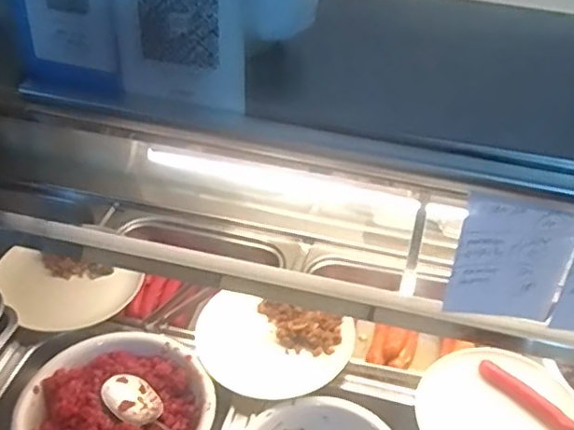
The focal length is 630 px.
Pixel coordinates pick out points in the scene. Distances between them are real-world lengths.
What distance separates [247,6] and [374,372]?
58.1 centimetres

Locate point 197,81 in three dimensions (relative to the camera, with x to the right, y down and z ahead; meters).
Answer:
(-0.067, -0.098, 0.488)

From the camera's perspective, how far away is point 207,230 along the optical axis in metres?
1.09

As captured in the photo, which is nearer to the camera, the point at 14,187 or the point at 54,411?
the point at 54,411

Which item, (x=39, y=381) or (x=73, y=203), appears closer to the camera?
(x=39, y=381)

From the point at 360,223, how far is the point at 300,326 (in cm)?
27.2

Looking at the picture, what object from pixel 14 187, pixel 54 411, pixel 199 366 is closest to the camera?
pixel 54 411

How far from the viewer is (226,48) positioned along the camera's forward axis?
46.9cm

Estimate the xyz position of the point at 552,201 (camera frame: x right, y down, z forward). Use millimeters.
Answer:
(194, -9, 463)

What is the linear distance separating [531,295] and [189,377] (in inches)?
19.50

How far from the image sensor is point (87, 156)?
1.23m

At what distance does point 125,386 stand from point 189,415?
9.7 cm

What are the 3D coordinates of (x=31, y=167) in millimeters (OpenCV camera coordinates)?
(-483, -85, 1218)

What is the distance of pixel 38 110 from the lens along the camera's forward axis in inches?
21.47

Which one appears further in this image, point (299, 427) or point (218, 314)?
point (218, 314)

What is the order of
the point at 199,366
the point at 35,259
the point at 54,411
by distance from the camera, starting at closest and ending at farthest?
the point at 54,411, the point at 199,366, the point at 35,259

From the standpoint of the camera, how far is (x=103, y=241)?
673 mm

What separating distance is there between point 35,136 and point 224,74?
0.81 meters

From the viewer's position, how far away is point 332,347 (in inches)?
34.41

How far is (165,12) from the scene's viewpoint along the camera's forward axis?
464mm

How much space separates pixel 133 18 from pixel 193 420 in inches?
20.30

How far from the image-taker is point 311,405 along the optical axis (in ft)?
2.67

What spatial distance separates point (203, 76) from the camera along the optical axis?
0.48 m
